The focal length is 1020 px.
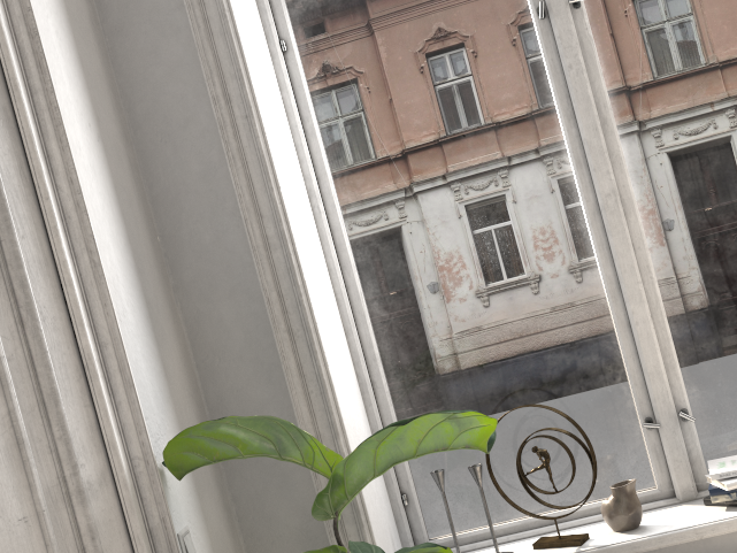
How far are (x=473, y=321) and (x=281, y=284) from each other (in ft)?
2.42

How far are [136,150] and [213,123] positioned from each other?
228mm

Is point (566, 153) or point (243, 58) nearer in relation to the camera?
point (243, 58)

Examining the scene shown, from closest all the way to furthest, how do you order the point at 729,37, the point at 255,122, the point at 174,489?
the point at 174,489 → the point at 255,122 → the point at 729,37

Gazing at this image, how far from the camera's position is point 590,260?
10.4ft

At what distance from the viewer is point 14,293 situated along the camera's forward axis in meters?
2.00

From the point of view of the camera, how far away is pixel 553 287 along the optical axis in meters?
3.18

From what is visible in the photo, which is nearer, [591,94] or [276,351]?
[276,351]

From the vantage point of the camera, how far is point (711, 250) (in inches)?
123

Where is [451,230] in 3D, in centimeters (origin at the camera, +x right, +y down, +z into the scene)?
(26, -14, 322)

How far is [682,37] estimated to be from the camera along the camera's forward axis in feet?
10.3

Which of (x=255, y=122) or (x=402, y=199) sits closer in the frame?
(x=255, y=122)

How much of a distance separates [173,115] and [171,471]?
3.40 ft

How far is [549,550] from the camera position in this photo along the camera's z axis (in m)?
2.98

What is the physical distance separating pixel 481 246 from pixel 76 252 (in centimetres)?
144

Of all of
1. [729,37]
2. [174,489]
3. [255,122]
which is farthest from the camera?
[729,37]

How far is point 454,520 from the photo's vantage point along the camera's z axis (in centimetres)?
322

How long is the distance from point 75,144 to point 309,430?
962mm

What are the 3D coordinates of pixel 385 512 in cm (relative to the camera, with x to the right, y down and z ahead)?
(5, 71, 305)

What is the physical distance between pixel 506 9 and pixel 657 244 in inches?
33.8

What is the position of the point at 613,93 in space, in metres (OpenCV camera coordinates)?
(0.75, -0.56, 3.16)

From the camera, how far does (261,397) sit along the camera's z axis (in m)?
2.77

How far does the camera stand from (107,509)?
2.04 m
